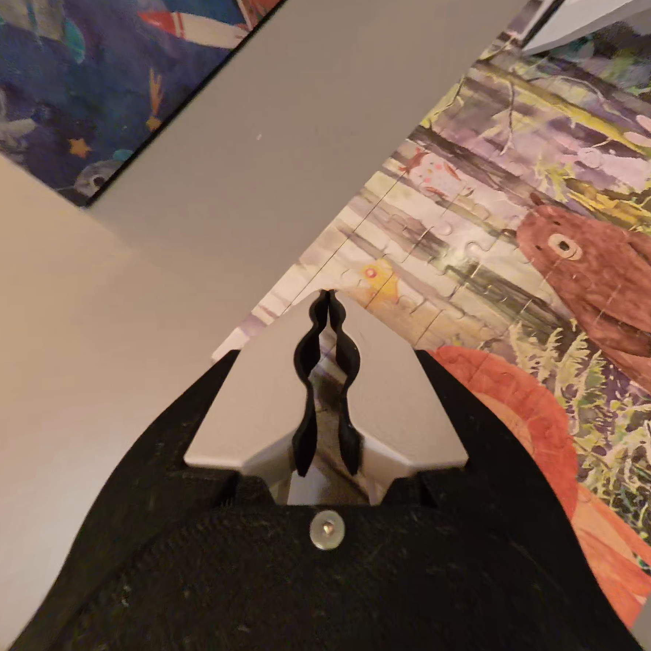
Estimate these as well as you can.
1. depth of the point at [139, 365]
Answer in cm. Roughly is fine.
15 cm.
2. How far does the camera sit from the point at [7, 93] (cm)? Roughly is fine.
13 cm.
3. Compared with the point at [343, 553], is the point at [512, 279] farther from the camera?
Yes.
